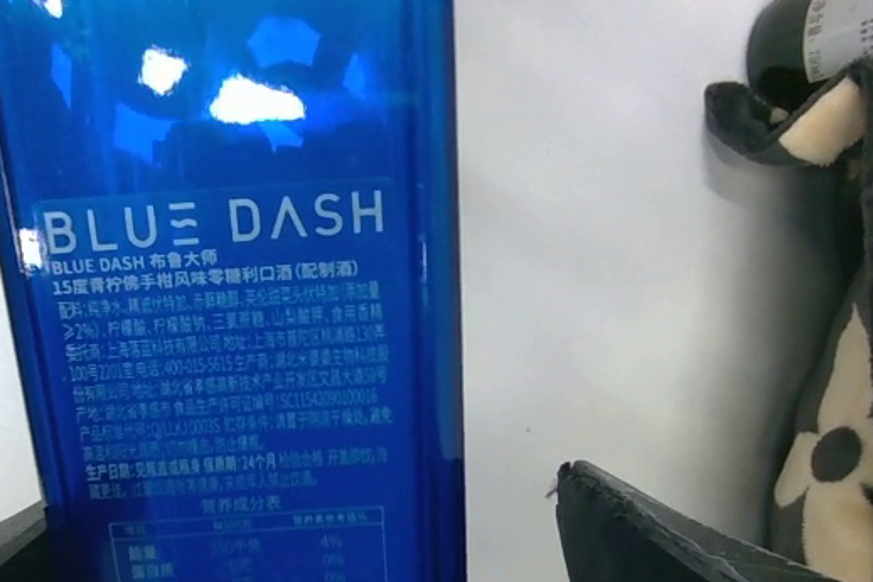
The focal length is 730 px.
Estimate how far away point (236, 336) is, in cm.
9.2
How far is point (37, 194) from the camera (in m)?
0.086
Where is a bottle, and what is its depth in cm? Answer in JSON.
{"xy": [218, 137], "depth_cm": 8.6}
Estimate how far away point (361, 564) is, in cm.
10.4
